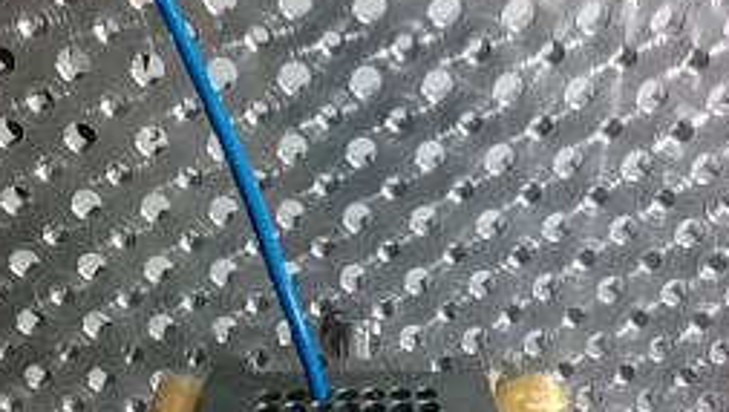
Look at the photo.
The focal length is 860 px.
1. Where along the depth axis is the spot at pixel 511,243, counting from the camera?
263 mm
2. Tell me the distance between the camera and the spot at pixel 433,44.
241 mm
3. Compute the depth of the spot at pixel 692,171 in camera coordinates.
257 mm
4. What distance separates the spot at pixel 165,226 from the camera?
257 mm
5. Tell me how far into the scene the spot at pixel 704,128 sits, measured from the camera.
253 mm
